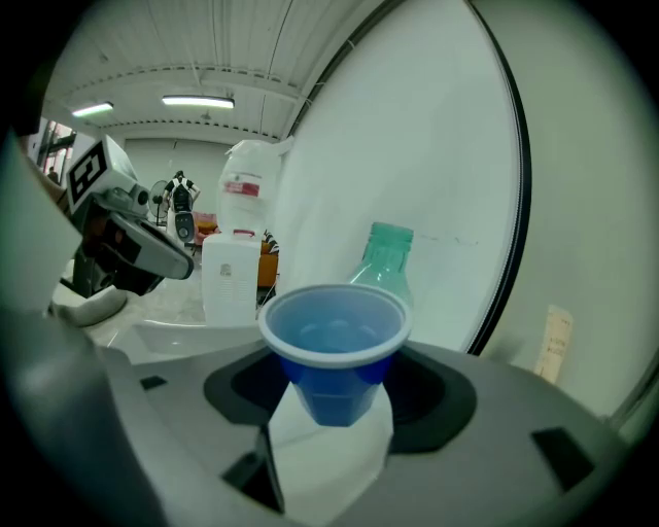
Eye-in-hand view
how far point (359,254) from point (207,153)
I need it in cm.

about 477.2 centimetres

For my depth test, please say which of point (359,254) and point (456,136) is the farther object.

point (359,254)

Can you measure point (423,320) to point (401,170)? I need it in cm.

about 35.3 centimetres

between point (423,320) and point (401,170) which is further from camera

point (401,170)

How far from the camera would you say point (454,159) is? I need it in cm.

about 22.2 centimetres

